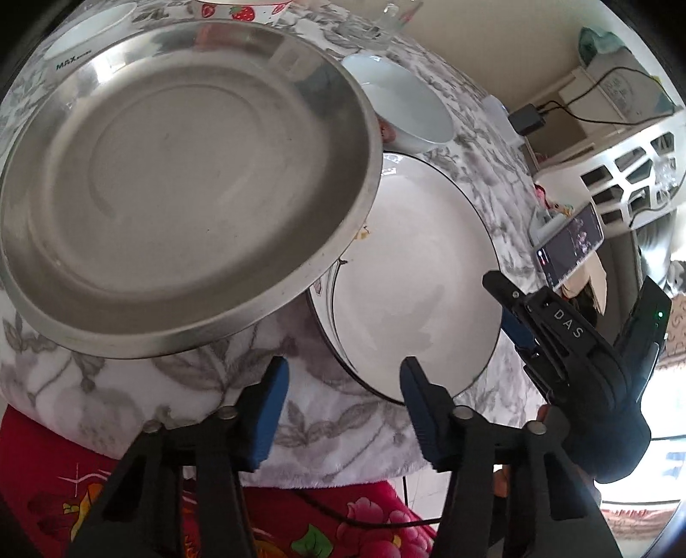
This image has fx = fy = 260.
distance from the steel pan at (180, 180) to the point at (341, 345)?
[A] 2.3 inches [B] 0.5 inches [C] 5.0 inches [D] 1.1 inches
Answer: C
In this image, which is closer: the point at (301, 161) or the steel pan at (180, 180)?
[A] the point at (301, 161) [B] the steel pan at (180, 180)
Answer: B
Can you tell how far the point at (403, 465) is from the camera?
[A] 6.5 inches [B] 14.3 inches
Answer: A
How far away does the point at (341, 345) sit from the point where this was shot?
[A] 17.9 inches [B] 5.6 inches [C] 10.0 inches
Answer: B
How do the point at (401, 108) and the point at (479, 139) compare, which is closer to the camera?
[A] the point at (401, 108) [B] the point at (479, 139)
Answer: A
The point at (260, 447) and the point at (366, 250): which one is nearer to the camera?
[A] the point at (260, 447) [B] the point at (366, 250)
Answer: A
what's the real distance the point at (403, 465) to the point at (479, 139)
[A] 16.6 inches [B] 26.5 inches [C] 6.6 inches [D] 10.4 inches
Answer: A
